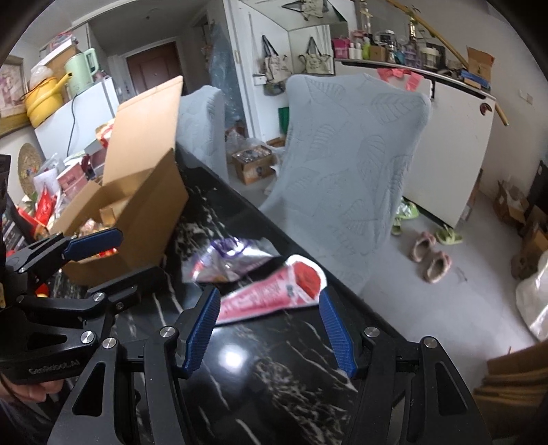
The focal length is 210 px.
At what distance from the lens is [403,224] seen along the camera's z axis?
1.23 metres

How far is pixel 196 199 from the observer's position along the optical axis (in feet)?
1.38

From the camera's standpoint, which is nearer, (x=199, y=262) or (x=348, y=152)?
(x=199, y=262)

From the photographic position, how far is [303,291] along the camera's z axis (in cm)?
23.3

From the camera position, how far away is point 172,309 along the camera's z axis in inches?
9.63

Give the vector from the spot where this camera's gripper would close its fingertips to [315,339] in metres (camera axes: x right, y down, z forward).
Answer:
(0.047, 0.075, 0.070)

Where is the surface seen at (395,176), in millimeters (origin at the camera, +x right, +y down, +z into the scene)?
(291, -134, 416)

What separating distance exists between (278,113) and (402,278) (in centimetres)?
190.7

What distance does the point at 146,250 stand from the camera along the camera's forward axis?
10.69 inches

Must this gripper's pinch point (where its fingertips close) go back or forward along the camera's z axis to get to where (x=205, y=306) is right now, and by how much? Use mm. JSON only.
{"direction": "back", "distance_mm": 34}

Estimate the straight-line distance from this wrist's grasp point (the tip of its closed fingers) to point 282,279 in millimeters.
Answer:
120

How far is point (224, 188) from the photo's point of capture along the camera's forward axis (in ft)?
1.42

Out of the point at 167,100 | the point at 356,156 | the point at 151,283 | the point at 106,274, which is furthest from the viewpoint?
the point at 356,156

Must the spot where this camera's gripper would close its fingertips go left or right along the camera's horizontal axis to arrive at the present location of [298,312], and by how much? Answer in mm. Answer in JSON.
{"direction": "right", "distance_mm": 31}

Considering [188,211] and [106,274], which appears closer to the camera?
[106,274]

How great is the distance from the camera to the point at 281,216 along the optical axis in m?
0.69

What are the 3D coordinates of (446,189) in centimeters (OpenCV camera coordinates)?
(113.5, -28.6, 98.5)

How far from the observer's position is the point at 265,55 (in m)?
1.46

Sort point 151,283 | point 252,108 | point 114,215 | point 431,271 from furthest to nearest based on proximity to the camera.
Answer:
point 252,108 > point 431,271 > point 114,215 > point 151,283

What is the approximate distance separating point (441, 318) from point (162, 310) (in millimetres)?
1191

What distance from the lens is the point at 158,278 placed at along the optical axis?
11.6 cm

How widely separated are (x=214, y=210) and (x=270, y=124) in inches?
77.33

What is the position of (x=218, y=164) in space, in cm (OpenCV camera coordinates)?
(-17.6, -23.4, 67.4)

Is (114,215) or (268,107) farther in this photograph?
(268,107)

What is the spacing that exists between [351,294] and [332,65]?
2.58 meters

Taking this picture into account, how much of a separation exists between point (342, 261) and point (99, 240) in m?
0.54

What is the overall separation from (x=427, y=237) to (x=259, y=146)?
1.57 meters
